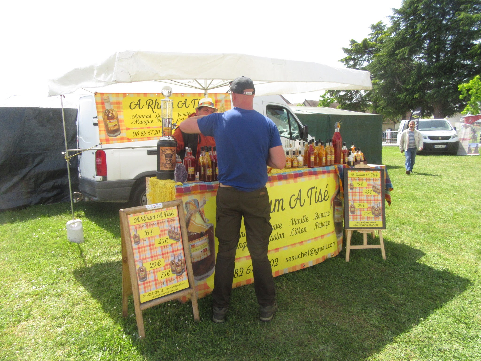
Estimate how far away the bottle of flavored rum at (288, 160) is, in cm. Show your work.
Endpoints: (289, 149), (288, 168)
Physical size ≈ 22.8 cm
Apparent size = sqrt((289 - 288)^2 + (168 - 149)^2) = 19 px
Focal length ≈ 320 px
Distance from the camera = focal length * physical size / apparent size = 320 * 22.8 / 19 = 384.0 cm
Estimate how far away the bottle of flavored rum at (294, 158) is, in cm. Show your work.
Endpoints: (294, 150), (294, 168)
Physical size ≈ 21.1 cm
Apparent size = 168 - 150 = 18 px
Distance from the camera = focal length * physical size / apparent size = 320 * 21.1 / 18 = 375.1 cm
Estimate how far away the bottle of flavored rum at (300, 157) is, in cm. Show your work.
Endpoints: (300, 146), (300, 167)
Physical size ≈ 25.5 cm
Apparent size = 167 - 146 = 21 px
Distance from the camera = focal length * physical size / apparent size = 320 * 25.5 / 21 = 388.6 cm
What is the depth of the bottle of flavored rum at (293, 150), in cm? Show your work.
Endpoints: (292, 140), (292, 158)
Physical size ≈ 23.6 cm
Apparent size = 158 - 140 = 18 px
Distance from the camera = focal length * physical size / apparent size = 320 * 23.6 / 18 = 419.6 cm
